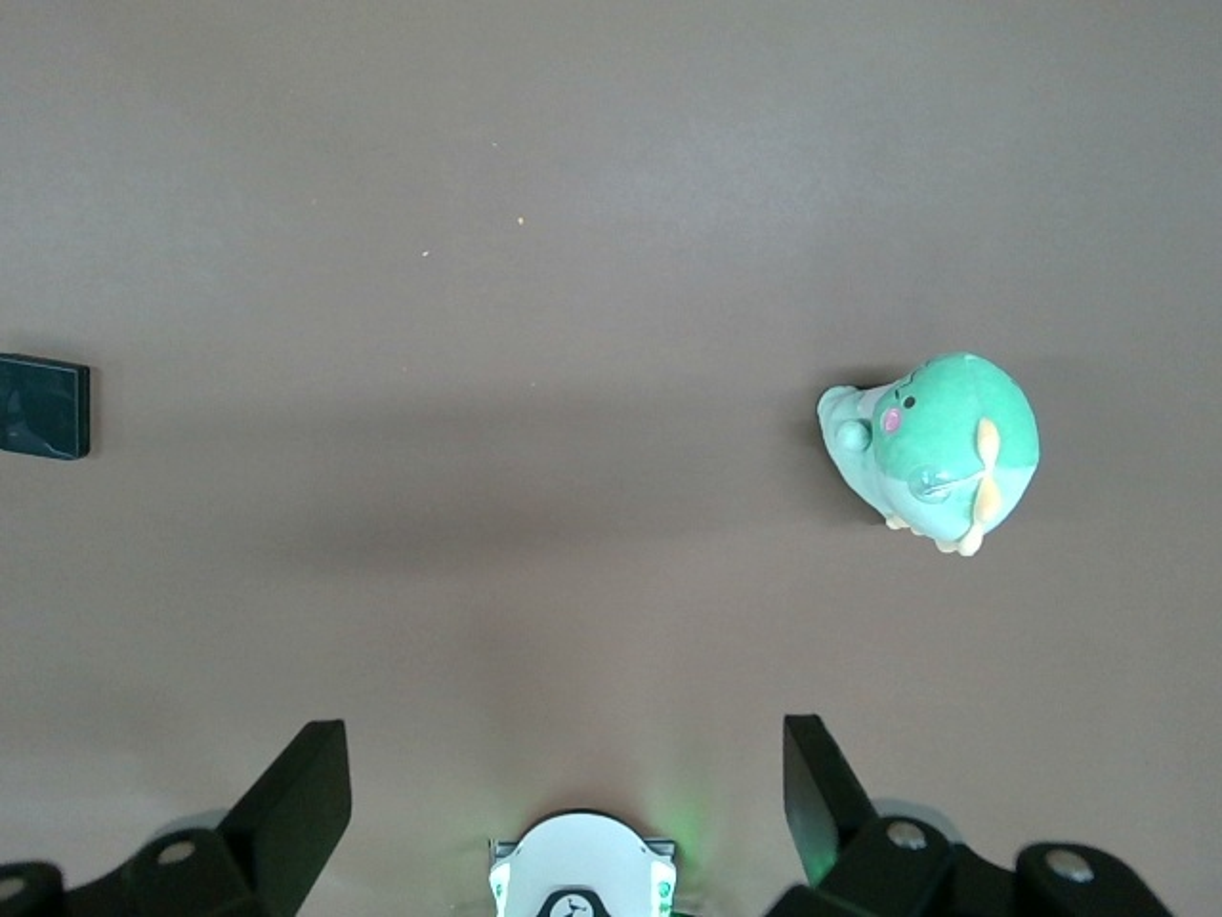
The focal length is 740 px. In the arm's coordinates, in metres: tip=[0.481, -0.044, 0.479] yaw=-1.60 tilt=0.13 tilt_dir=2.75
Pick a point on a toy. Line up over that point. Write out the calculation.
Toy: at (936, 447)
Spot straight below the gripper: (622, 400)
Offset right in the image ~ 0.202 m
Offset up in the image ~ -0.005 m
Image right, in the arm's axes = (cos(yaw), sin(yaw)) = (cos(-1.60), sin(-1.60)) = (-0.029, -1.000)
Image up, in the arm's axes = (-sin(yaw), cos(yaw)) = (1.000, -0.029)
Move = offset right * image right + offset up * image up = 0.202 * (-0.029, -1.000) + (-0.005) * (1.000, -0.029) = (-0.011, -0.202) m
Target = tip + move = (0.481, -0.044) + (-0.011, -0.202) = (0.470, -0.246) m
Distance to move = sqrt((-0.011)**2 + (-0.202)**2) = 0.202 m
Lined up to begin with (within 0.02 m)? 0.202 >= 0.02, so no
